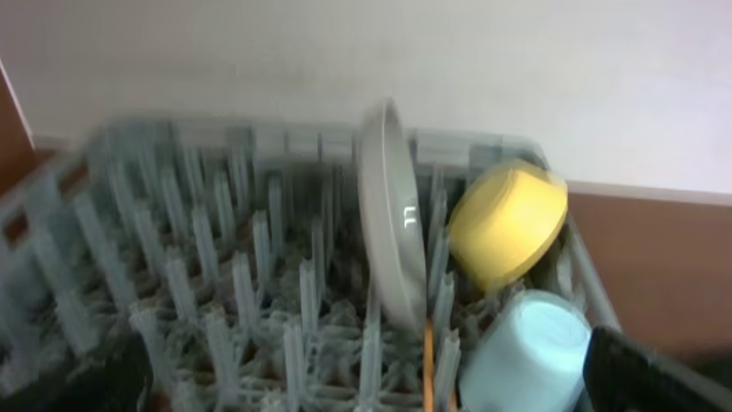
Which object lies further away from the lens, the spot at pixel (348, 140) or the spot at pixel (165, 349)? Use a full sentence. Depth comparison of the spot at pixel (348, 140) and the spot at pixel (165, 349): the farther is the spot at pixel (348, 140).
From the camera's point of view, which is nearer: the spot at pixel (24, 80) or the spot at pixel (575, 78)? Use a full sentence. In the comparison between the spot at pixel (24, 80) and the spot at pixel (575, 78), the closer to the camera is the spot at pixel (575, 78).
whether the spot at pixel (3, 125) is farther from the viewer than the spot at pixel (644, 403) yes
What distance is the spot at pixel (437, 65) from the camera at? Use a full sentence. In camera coordinates, the spot at pixel (437, 65) has a depth of 53.8 cm.
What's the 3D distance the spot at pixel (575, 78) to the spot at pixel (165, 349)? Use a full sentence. The vector from the spot at pixel (575, 78) to the spot at pixel (165, 349) has a length of 52.0 cm.
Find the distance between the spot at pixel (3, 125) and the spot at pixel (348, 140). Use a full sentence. A string stretched from the spot at pixel (3, 125) to the spot at pixel (348, 140) would measure 48.2 cm.
